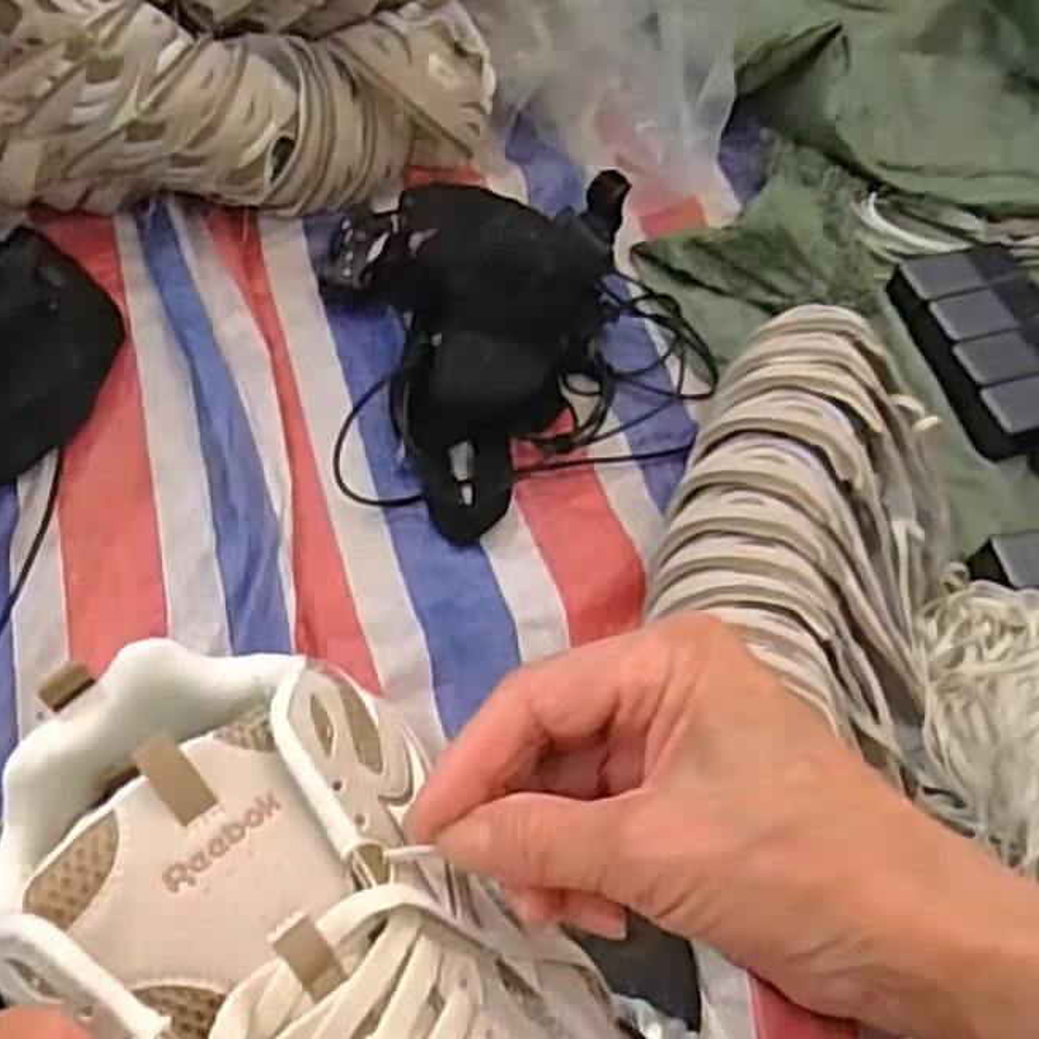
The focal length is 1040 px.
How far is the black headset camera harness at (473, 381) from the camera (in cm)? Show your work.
Opposite edges: (468, 185), (468, 547)
Physical span: about 32.4 cm
Span in pixels = 547 - 185 = 362 px
Depth = focal length * physical span / span in pixels = 1040 * 32.4 / 362 = 93.1 cm
